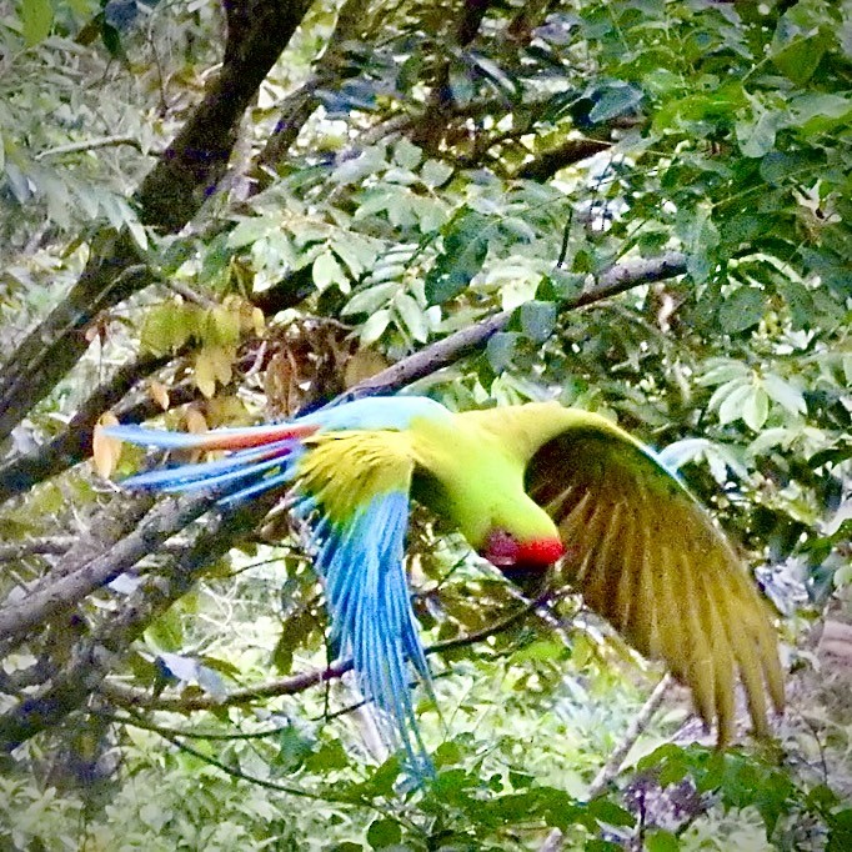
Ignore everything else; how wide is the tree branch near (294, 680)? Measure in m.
0.02 m

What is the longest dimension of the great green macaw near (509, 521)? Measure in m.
0.72 m

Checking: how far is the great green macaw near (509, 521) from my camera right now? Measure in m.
1.70 m

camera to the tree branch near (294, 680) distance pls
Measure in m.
2.26 m

